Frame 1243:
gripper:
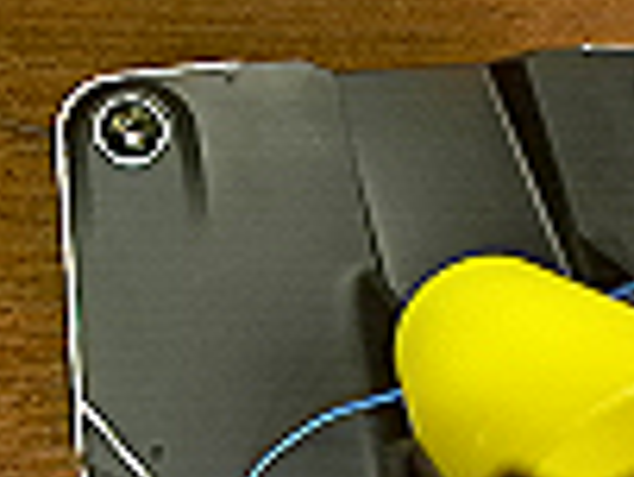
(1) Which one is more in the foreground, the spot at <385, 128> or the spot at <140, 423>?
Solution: Closer: the spot at <140, 423>
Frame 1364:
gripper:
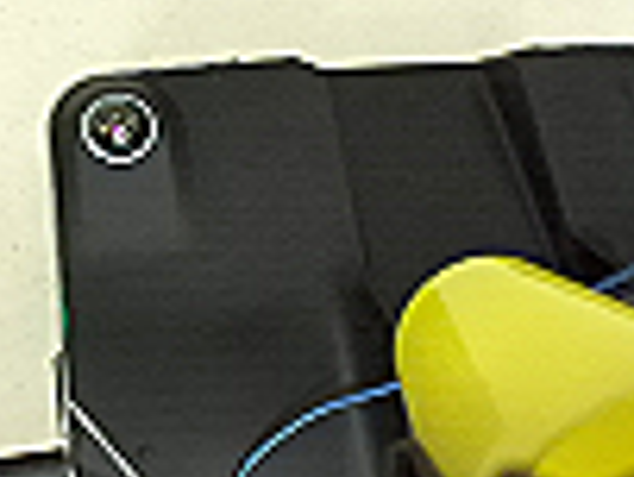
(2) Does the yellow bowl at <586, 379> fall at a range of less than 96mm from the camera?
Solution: no
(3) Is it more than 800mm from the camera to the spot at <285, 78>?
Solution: no
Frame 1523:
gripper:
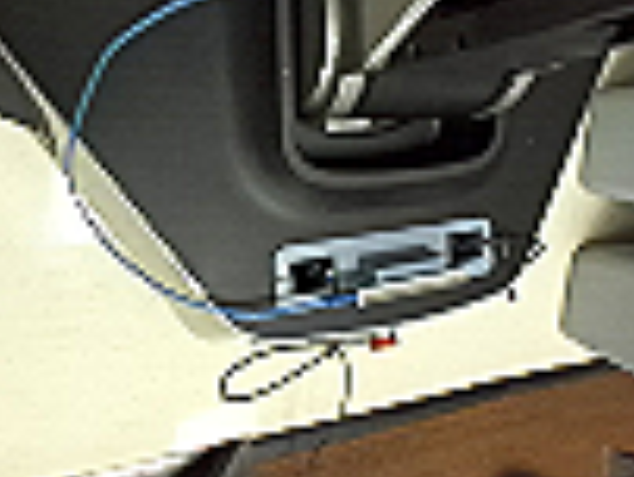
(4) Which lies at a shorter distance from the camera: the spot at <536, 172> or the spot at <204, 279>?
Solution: The closer one is the spot at <204, 279>.
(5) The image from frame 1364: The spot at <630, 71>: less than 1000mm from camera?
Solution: yes
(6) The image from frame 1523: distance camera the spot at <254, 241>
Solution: Roughly 441mm from the viewpoint.
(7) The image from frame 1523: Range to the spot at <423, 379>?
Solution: Its depth is about 1015mm.
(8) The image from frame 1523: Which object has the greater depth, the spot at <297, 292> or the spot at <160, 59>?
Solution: The spot at <297, 292>, it's more distant.
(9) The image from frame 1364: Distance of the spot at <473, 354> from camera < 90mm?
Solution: no
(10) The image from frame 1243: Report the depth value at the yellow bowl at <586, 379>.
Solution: It's 144mm away.
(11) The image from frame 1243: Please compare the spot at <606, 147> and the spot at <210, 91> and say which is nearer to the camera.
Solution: That would be the spot at <210, 91>.
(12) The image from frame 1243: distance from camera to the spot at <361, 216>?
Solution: About 452mm.
